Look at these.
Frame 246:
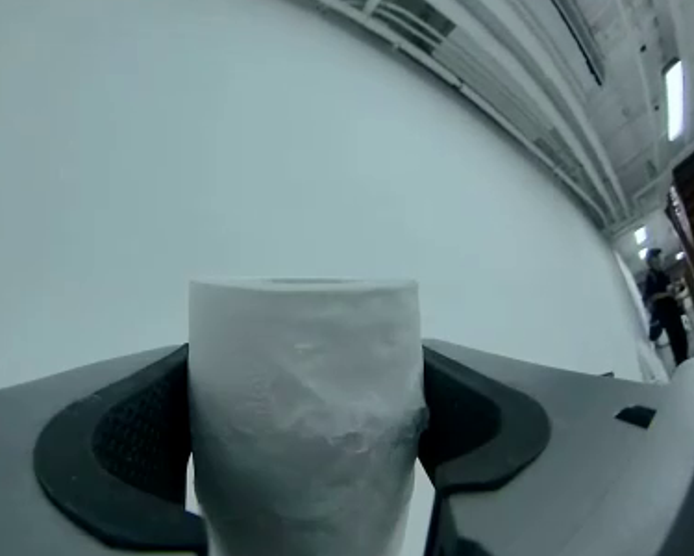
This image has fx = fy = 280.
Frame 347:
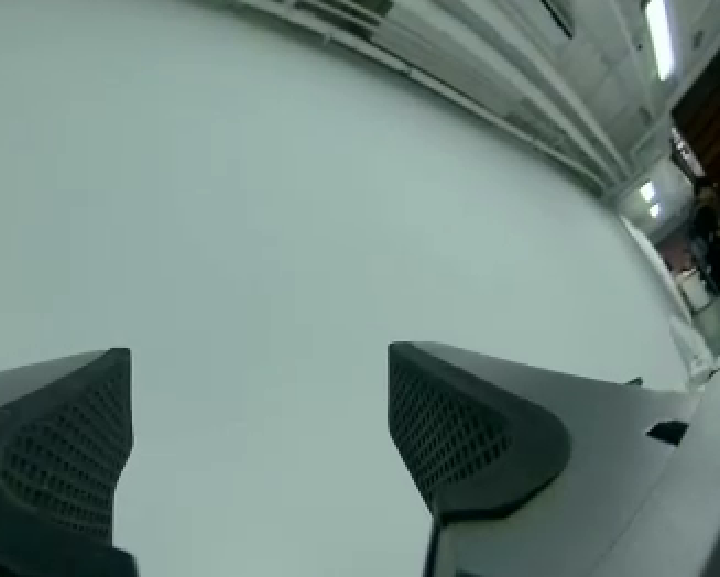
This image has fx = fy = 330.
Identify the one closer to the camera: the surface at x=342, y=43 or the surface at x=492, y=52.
The surface at x=342, y=43
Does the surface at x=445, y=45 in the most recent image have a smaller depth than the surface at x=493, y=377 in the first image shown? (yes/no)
No
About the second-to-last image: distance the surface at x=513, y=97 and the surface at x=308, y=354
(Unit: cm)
Approximately 196.2 cm
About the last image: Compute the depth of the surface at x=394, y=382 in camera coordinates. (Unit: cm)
Approximately 10.1 cm
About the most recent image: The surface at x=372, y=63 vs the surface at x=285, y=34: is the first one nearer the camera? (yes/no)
No
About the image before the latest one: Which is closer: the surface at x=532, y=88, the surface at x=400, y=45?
The surface at x=400, y=45
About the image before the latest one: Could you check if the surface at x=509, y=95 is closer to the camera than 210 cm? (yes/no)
Yes
